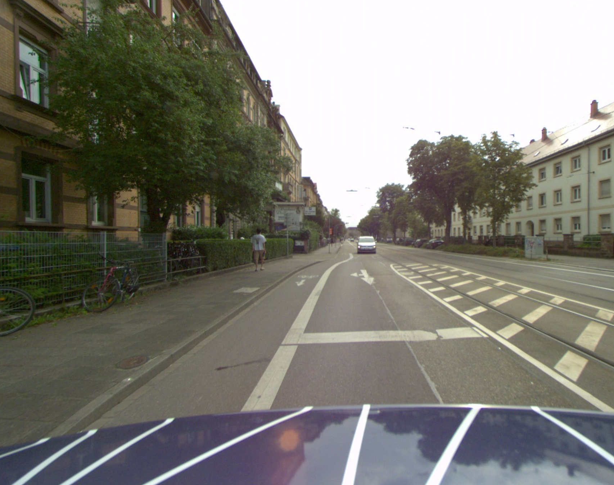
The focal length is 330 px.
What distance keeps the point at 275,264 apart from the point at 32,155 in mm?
10305

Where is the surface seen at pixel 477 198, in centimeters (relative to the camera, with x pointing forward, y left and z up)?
(2951, -1678, 427)

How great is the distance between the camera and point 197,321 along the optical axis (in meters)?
6.74

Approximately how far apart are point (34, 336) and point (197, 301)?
3.03 metres

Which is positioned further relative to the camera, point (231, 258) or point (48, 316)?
point (231, 258)

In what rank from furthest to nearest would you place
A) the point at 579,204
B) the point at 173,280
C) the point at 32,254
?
the point at 579,204 > the point at 173,280 > the point at 32,254

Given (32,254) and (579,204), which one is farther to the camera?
(579,204)

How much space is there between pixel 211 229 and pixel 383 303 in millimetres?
15847

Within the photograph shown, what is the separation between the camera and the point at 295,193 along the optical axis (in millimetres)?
62802

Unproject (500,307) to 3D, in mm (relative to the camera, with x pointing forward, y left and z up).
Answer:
(6977, -4569, -1524)

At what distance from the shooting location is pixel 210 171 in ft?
36.0

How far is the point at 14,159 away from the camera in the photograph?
11272 mm

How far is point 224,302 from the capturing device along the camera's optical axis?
332 inches

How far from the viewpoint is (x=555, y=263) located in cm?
1715

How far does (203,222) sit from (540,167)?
117 ft

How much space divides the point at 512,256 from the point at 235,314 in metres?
21.9

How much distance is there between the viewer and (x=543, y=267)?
14.9m

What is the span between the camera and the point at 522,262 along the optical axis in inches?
744

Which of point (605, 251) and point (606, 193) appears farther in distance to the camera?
point (606, 193)

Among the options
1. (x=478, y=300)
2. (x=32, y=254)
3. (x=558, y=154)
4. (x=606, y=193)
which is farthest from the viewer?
(x=558, y=154)

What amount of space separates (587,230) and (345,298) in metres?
30.5

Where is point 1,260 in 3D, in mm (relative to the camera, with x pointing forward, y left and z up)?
(6238, 4716, -284)

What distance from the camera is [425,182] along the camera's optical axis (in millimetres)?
38568
